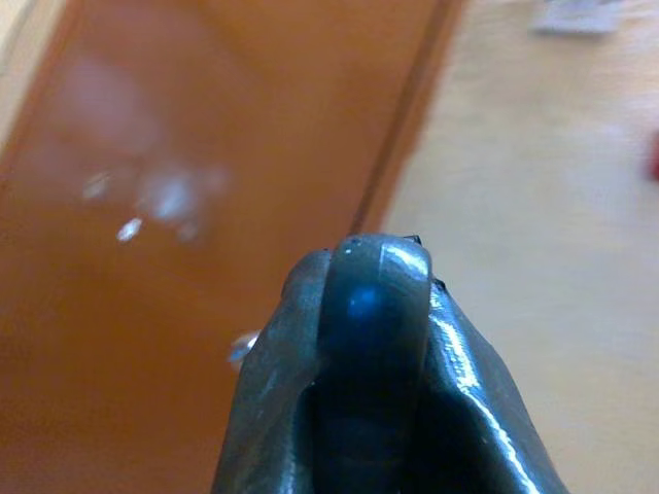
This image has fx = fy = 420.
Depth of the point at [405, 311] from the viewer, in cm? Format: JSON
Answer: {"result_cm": 5.8}
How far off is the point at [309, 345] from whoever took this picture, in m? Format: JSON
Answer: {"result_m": 0.061}
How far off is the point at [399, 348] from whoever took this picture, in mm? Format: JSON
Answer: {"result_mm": 57}
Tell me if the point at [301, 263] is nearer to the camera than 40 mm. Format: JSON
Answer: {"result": false}
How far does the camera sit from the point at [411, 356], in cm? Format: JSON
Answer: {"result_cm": 5.8}
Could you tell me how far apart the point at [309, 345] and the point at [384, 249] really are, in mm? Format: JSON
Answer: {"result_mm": 18}
